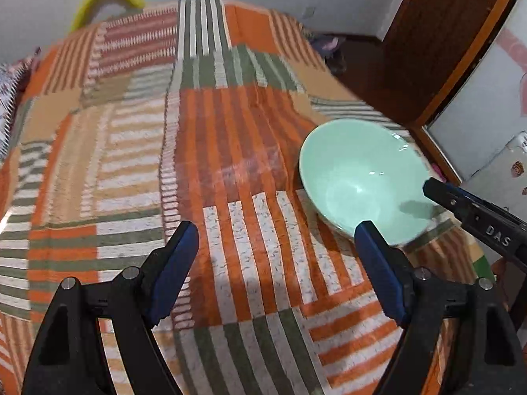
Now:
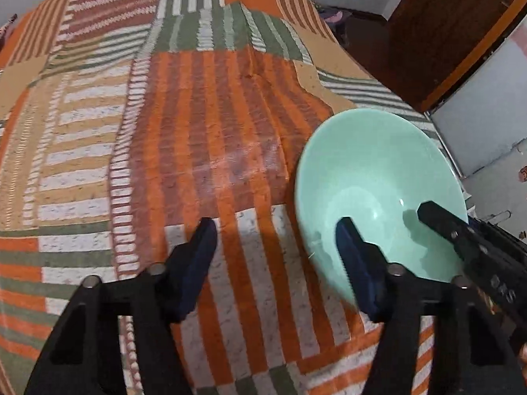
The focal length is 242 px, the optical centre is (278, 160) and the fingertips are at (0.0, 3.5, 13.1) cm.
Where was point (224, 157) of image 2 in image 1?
[242, 161]
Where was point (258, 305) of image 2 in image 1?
[268, 257]
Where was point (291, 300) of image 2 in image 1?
[293, 255]
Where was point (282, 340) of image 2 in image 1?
[287, 287]
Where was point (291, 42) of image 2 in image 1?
[287, 76]
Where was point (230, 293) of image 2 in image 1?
[249, 248]
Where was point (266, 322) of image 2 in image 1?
[274, 271]
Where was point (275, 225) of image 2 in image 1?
[279, 203]
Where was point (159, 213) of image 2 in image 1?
[198, 199]
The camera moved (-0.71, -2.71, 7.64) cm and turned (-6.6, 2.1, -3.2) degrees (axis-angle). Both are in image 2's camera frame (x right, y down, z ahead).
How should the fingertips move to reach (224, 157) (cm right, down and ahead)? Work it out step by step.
Match in image 1: (242, 161)
Lens distortion: small
Corrected for the turn = (242, 161) rotated by (6.6, -2.1, 3.2) degrees = (233, 131)
Disparity in y = 131 - 157 = -26 px
Pixels from centre = 131 - 160 = -29 px
Depth = (focal length × move down - pixels from centre × move ahead) / disparity = (242 × (-2.71) - (-29) × 7.64) / (-26) = (-655.82 - (-221.56)) / (-26) = -434.26 / (-26) = 16.7 cm
Right of the camera = (x - centre x) × depth / focal length = (224 - 278) × 16.7 / 242 = -3.7 cm
Down from the camera = (y - centre y) × depth / focal length = (157 - 160) × 16.7 / 242 = -0.2 cm
Offset = (right, down, depth) - fingertips = (-3.7, -0.2, 16.7) - (0.0, 3.5, 13.1) = (-3.7, -3.7, 3.6) cm
Between the fingers? no
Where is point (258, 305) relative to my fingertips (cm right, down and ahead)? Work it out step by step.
Match in image 1: (268, 257)
Lens distortion: too large to triangulate
Depth by eye ≈ 12.3 cm
Right of the camera ≈ -1.2 cm
Down from the camera ≈ 8.5 cm
Offset = (right, down, depth) - fingertips = (-1.2, 8.5, 12.3) - (0.0, 3.5, 13.1) = (-1.2, 5.0, -0.8) cm
Between the fingers? no
